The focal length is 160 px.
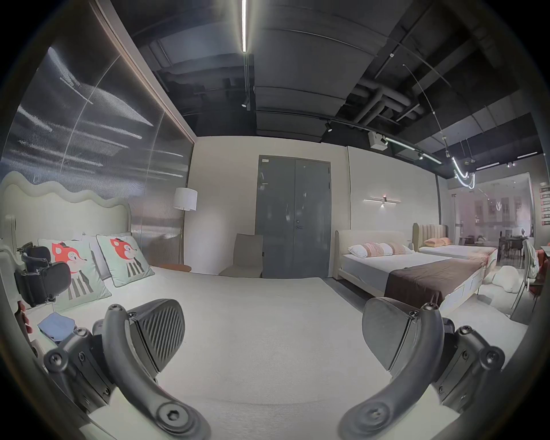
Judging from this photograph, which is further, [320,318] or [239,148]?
[239,148]

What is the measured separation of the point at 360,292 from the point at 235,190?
273.0 cm

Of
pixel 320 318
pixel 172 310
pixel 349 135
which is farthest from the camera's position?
pixel 349 135

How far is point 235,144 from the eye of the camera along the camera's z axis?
2940mm

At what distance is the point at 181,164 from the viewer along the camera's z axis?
252.8 cm

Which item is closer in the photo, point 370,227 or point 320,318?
point 320,318

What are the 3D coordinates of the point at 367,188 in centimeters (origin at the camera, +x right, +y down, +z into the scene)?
(200.5, -70.0, 312.1)

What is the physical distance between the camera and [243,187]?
9.568 feet

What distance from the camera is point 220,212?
284.4 cm

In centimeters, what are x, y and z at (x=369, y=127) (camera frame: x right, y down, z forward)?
(172.2, -171.9, 233.7)

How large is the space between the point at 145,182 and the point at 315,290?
2238 millimetres

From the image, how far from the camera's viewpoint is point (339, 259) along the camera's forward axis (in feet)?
9.17

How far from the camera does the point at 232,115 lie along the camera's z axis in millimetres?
2957

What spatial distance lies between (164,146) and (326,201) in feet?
9.80

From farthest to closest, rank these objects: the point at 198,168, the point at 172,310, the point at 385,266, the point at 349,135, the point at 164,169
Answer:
the point at 349,135 → the point at 198,168 → the point at 164,169 → the point at 385,266 → the point at 172,310

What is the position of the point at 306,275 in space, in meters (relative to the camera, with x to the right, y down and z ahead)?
(0.606, 1.044, 2.975)

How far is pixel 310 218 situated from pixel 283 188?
757mm

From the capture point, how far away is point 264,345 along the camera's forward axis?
1.598 feet

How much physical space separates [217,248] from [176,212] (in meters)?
0.99

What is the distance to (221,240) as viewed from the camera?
9.236 ft

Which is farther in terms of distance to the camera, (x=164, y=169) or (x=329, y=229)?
(x=329, y=229)

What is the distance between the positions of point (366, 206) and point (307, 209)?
1.34 metres

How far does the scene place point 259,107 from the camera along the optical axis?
2155 mm
